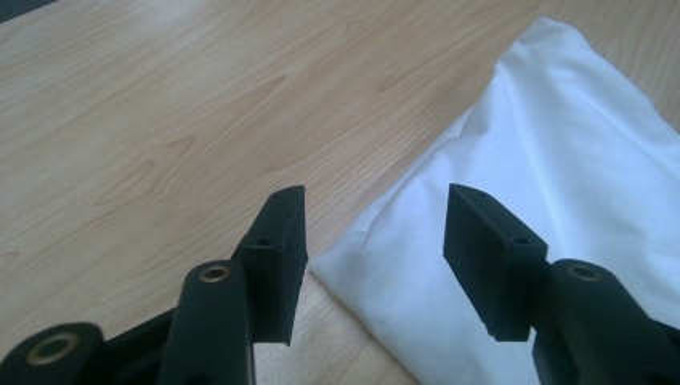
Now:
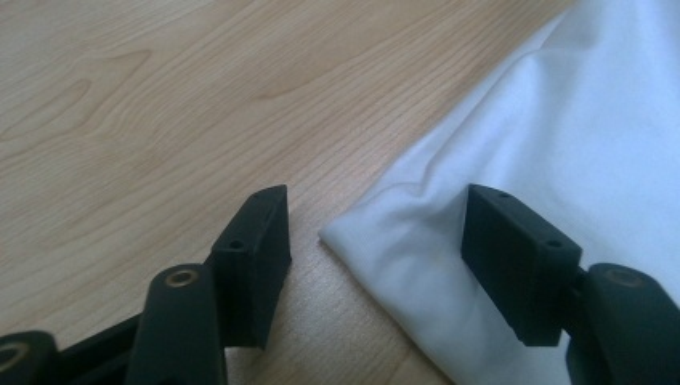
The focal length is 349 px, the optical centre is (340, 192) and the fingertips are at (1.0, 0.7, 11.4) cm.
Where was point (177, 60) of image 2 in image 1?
[212, 143]
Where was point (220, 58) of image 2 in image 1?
[242, 141]
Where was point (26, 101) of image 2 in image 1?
[112, 177]
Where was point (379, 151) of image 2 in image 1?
[352, 205]
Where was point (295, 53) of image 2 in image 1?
[295, 136]
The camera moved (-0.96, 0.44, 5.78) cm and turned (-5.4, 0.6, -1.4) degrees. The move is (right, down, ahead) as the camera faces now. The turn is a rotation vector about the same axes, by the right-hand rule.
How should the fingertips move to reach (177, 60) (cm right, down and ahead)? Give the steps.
In image 1: (212, 143)
Lens distortion: small
Corrected for the turn = (212, 143) rotated by (5.4, -0.6, 1.4) degrees = (207, 105)
Disparity in y = 105 - 60 = 45 px
Pixels from centre = 105 - 192 = -87 px
Depth = (focal length × move down - pixels from centre × move ahead) / disparity = (349 × 0.44 - (-87) × 5.78) / 45 = (153.56 - (-502.86)) / 45 = 656.42 / 45 = 14.6 cm
Right of the camera = (x - centre x) × depth / focal length = (177 - 340) × 14.6 / 349 = -6.8 cm
Down from the camera = (y - centre y) × depth / focal length = (60 - 192) × 14.6 / 349 = -5.5 cm
From the fingertips = (right, down, depth) - fingertips = (-6.8, -5.5, 14.6) - (1.0, 0.7, 11.4) = (-7.8, -6.2, 3.2) cm
Would closing now pinch that exact spot? no
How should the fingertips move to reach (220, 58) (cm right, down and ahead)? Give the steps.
In image 1: (242, 141)
Lens distortion: small
Corrected for the turn = (242, 141) rotated by (5.4, -0.6, 1.4) degrees = (238, 104)
Disparity in y = 104 - 58 = 46 px
Pixels from centre = 104 - 192 = -88 px
Depth = (focal length × move down - pixels from centre × move ahead) / disparity = (349 × 0.44 - (-88) × 5.78) / 46 = (153.56 - (-508.64)) / 46 = 662.2 / 46 = 14.4 cm
Right of the camera = (x - centre x) × depth / focal length = (220 - 340) × 14.4 / 349 = -5.0 cm
Down from the camera = (y - centre y) × depth / focal length = (58 - 192) × 14.4 / 349 = -5.5 cm
From the fingertips = (right, down, depth) - fingertips = (-5.0, -5.5, 14.4) - (1.0, 0.7, 11.4) = (-6.0, -6.2, 3.0) cm
Would closing now pinch that exact spot? no
